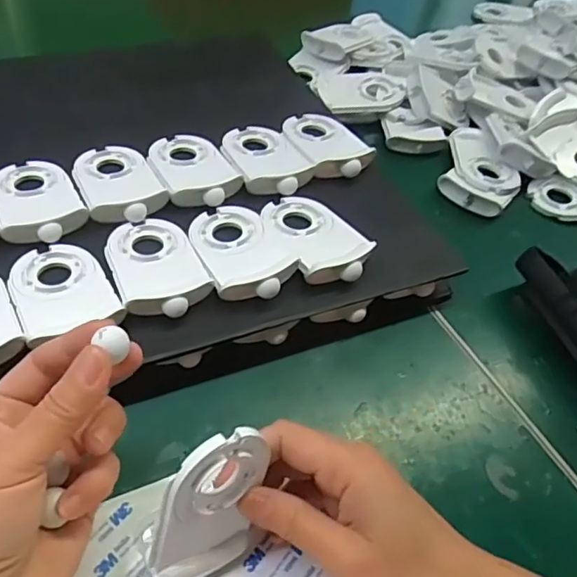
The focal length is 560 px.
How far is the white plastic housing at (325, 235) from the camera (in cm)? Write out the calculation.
Edges: (264, 207), (360, 276)
Real span ≈ 8.4 cm
Span in the image = sqrt((360 - 264)^2 + (276 - 207)^2) = 118 px
Distance = focal length * real span / span in the image = 560 * 8.4 / 118 = 39.9 cm
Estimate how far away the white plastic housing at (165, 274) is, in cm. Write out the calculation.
Edges: (127, 223), (181, 316)
Real span ≈ 7.1 cm
Span in the image = sqrt((181 - 127)^2 + (316 - 223)^2) = 108 px
Distance = focal length * real span / span in the image = 560 * 7.1 / 108 = 36.8 cm
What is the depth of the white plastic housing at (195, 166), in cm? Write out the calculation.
Edges: (153, 170), (236, 170)
Real span ≈ 6.4 cm
Span in the image = 236 - 153 = 83 px
Distance = focal length * real span / span in the image = 560 * 6.4 / 83 = 43.2 cm
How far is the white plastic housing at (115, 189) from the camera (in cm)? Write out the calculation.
Edges: (76, 184), (163, 184)
Real span ≈ 6.4 cm
Span in the image = 163 - 76 = 87 px
Distance = focal length * real span / span in the image = 560 * 6.4 / 87 = 41.2 cm
